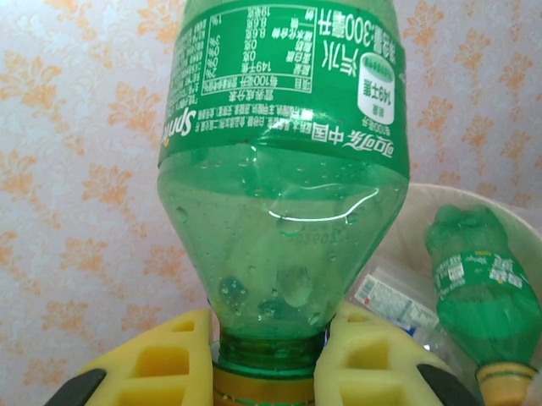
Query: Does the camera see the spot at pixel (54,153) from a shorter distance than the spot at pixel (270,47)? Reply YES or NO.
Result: NO
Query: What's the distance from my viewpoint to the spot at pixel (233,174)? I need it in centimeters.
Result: 6.2 centimeters
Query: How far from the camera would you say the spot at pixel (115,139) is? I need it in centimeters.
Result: 35.9 centimeters
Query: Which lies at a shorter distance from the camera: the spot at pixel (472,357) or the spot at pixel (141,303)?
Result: the spot at pixel (472,357)
